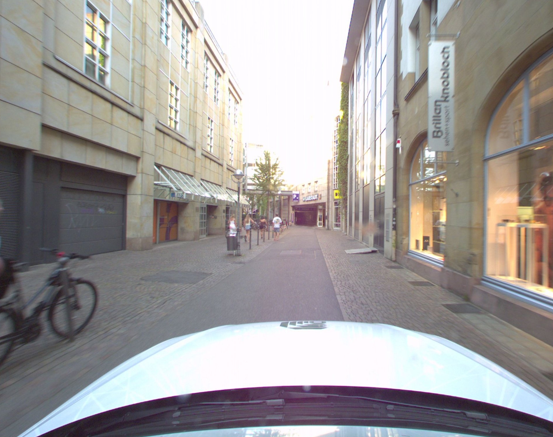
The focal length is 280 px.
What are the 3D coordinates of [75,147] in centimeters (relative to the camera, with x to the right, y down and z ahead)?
(-615, -219, 924)

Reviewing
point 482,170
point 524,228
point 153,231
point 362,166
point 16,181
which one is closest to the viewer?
point 524,228

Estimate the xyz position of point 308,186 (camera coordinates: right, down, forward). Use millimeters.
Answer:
(4658, -4465, 38995)

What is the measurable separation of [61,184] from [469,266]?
11185 mm

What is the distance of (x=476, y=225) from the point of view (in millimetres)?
4757

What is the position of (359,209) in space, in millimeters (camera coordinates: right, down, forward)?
(4951, -503, 16242)

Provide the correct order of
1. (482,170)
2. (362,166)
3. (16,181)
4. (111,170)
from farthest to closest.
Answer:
(362,166), (111,170), (16,181), (482,170)

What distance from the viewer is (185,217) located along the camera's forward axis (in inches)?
693

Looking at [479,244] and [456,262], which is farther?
[456,262]

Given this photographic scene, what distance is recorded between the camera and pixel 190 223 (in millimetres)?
17507

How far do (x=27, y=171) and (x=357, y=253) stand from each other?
10.5 meters

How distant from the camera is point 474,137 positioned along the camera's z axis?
4.75 meters

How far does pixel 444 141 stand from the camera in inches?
207

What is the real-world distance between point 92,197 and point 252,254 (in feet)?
20.3

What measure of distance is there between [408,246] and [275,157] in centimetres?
2264

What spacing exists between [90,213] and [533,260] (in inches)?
495

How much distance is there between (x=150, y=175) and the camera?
41.9 ft

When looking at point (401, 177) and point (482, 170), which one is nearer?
point (482, 170)

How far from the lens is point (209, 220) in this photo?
75.0ft

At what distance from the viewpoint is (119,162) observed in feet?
36.9

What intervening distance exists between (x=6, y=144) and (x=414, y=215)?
10911 millimetres

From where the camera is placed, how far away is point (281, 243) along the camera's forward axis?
663 inches

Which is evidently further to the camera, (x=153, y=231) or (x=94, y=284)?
(x=153, y=231)
